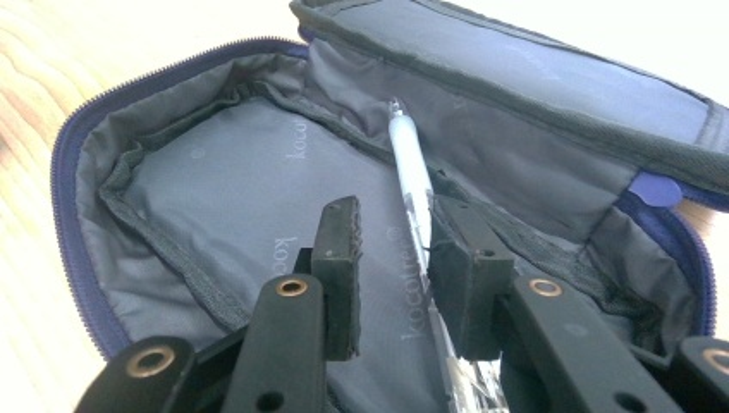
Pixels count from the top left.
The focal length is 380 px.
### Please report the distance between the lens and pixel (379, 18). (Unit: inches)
7.8

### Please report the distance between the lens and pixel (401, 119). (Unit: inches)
6.5

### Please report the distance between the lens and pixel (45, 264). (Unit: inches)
6.2

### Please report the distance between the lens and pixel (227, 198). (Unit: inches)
6.3

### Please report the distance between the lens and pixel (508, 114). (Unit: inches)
5.6

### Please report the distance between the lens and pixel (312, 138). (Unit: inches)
7.0

